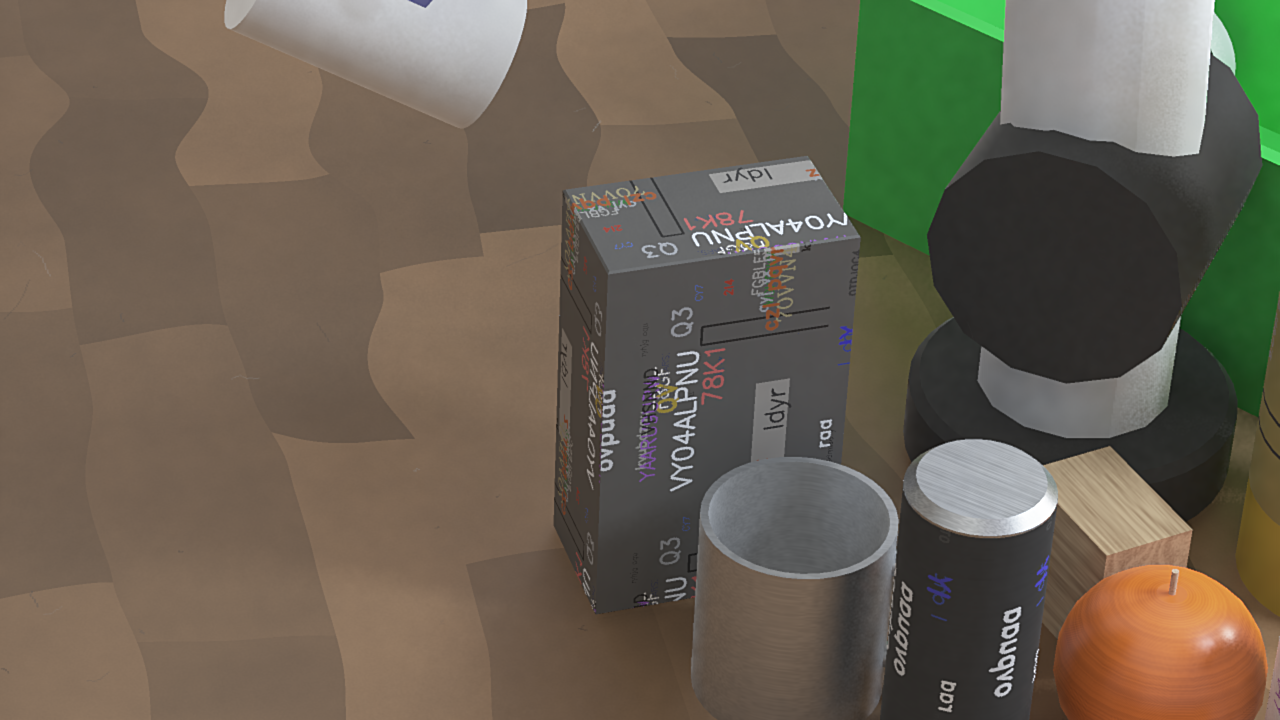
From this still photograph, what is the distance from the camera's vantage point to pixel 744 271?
4.227 feet

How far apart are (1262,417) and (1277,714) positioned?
15.1 centimetres

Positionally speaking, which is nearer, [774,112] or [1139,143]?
[1139,143]

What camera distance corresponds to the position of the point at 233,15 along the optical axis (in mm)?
1465

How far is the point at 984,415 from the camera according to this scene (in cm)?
141.7

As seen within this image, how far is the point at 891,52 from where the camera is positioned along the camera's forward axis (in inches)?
60.44

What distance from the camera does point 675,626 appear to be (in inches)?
53.48

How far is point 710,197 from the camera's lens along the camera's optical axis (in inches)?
51.67

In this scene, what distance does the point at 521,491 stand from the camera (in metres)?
1.42

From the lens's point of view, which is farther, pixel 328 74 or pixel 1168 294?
pixel 328 74

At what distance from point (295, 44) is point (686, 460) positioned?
262 millimetres

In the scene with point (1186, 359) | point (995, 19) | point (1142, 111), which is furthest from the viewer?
point (995, 19)

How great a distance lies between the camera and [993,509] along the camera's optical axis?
3.955ft

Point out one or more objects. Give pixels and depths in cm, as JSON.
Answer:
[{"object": "mug", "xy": [793, 619], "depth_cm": 127.3}]

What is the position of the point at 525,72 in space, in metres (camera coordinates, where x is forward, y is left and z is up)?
(1.688, 0.054, 0.136)

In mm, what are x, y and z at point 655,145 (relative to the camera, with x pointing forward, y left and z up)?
(1639, -7, 99)

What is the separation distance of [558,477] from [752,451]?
0.09 m

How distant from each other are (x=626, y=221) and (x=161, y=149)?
15.35 inches
